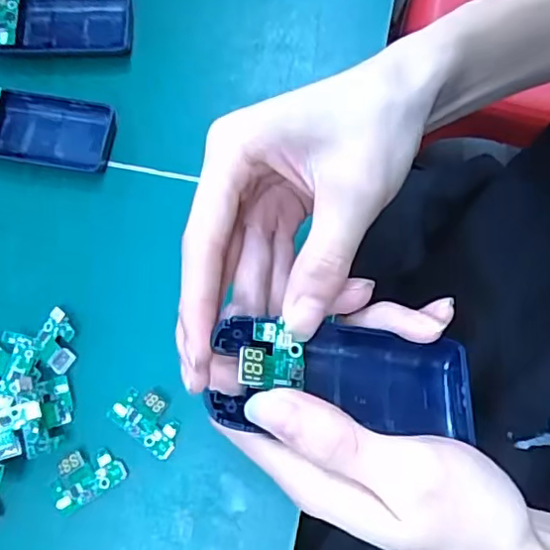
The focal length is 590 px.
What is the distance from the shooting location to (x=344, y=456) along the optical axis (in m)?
0.197

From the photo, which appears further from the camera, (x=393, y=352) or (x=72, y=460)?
(x=72, y=460)

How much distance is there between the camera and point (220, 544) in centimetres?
31.7

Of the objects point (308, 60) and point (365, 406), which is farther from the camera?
point (308, 60)

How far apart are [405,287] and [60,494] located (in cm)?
30.4

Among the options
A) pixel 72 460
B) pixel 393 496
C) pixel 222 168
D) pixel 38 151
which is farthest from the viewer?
pixel 38 151

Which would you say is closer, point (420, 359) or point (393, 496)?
point (393, 496)

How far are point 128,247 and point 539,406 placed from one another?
286 mm

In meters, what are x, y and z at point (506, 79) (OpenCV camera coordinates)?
(0.112, -0.094, 0.285)

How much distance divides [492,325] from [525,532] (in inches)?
9.49

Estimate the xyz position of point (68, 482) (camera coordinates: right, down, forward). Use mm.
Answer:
(-110, 111, 319)

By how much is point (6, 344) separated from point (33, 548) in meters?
0.108

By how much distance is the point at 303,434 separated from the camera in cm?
19.9

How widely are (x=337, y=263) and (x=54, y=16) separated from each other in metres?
0.282

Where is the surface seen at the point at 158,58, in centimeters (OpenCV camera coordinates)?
(-7.5, -13.9, 37.5)

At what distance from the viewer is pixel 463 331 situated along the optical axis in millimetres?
456

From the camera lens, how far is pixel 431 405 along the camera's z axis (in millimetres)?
239

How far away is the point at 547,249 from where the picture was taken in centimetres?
37.8

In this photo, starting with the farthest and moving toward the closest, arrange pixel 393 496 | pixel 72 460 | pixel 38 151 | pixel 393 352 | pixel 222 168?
pixel 38 151 → pixel 72 460 → pixel 393 352 → pixel 222 168 → pixel 393 496

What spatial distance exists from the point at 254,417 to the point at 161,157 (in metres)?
0.209

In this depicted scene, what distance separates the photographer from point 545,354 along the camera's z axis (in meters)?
0.393

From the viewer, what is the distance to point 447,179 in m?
0.507

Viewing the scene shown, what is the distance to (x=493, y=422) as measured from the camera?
1.424 feet
